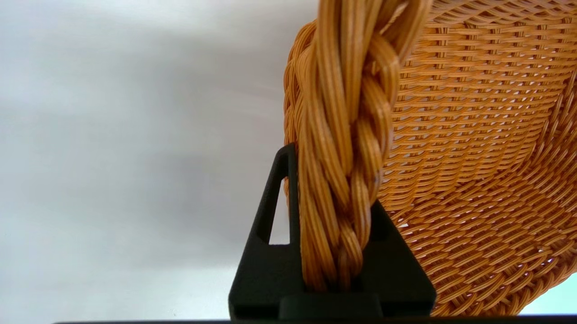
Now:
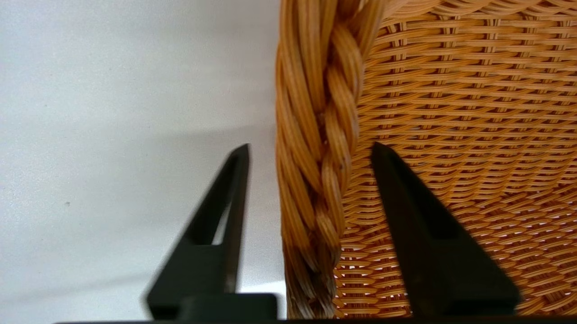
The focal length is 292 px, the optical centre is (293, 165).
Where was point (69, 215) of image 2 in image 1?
[240, 200]
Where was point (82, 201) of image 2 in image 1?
[252, 192]
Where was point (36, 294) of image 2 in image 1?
[184, 259]
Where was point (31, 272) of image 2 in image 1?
[194, 239]
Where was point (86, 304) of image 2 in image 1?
[206, 276]
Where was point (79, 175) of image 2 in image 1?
[261, 174]
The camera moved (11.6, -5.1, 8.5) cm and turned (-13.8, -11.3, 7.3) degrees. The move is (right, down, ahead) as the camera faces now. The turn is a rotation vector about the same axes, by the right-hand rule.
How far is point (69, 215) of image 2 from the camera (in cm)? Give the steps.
Same point in image 1: (240, 200)
Lens distortion: small
With the camera's turn undone = (240, 200) rotated by (13.8, 11.3, -7.3) degrees = (299, 132)
Disparity in x = 299 - 69 = 230 px
Pixels from centre = 299 - 293 = 6 px
Depth = (focal length * move right - pixels from centre * move ahead) / disparity = (292 * 11.6 - 6 * 8.5) / 230 = (3387.2 - 51) / 230 = 3336.2 / 230 = 14.5 cm
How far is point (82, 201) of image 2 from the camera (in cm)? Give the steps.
Same point in image 1: (252, 192)
Lens distortion: small
With the camera's turn undone = (252, 192) rotated by (13.8, 11.3, -7.3) degrees = (309, 123)
Disparity in x = 309 - 82 = 227 px
Pixels from centre = 309 - 293 = 16 px
Depth = (focal length * move right - pixels from centre * move ahead) / disparity = (292 * 11.6 - 16 * 8.5) / 227 = (3387.2 - 136) / 227 = 3251.2 / 227 = 14.3 cm
